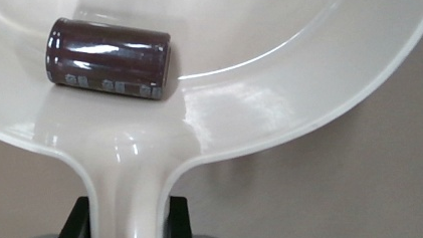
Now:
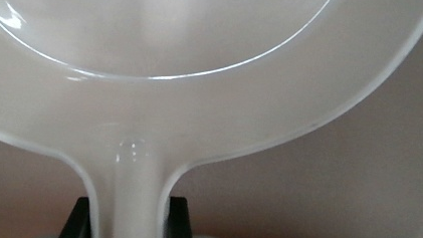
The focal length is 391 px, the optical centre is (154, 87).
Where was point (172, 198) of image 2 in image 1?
on the gripper
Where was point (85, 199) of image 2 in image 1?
on the gripper
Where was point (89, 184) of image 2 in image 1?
moved
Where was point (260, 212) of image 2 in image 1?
out of view
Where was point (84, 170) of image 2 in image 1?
moved
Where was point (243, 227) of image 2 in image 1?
out of view
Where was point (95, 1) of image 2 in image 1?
out of view
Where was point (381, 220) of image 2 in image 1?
out of view
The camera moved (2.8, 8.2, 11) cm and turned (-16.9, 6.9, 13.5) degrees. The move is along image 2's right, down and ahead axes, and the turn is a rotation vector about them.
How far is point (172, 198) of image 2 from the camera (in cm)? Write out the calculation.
Same point in image 1: it moves with the camera, so can't triangulate
Depth: about 15.9 cm
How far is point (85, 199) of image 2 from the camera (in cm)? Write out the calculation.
Same point in image 1: it moves with the camera, so can't triangulate
Depth: about 16.0 cm
